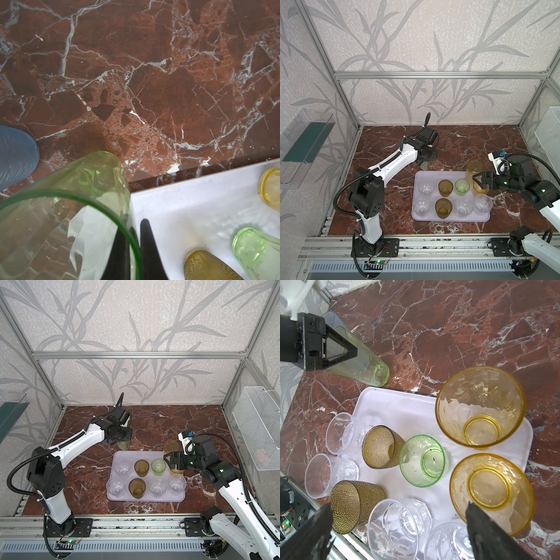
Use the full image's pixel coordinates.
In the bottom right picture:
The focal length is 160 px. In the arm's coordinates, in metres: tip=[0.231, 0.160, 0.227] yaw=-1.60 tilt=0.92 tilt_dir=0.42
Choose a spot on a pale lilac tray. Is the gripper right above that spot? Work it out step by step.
Pale lilac tray: at (397, 406)
Where the gripper would land: (448, 495)
Error right in the image ≈ -0.123 m
Error up in the image ≈ 0.175 m
Image right, in the arm's axes = (cos(yaw), sin(yaw)) = (cos(-1.60), sin(-1.60)) = (-0.029, -1.000)
Image up, in the arm's axes = (-sin(yaw), cos(yaw)) = (1.000, -0.029)
Move = error right × image right + error up × image up = -0.123 × (-0.029, -1.000) + 0.175 × (1.000, -0.029) = (0.179, 0.118) m
New position = tip + move = (0.231, 0.160) + (0.179, 0.118) = (0.410, 0.278) m
Distance to move = √(0.179² + 0.118²) = 0.214 m
Lined up (within 0.02 m)? 0.214 ≥ 0.02, so no
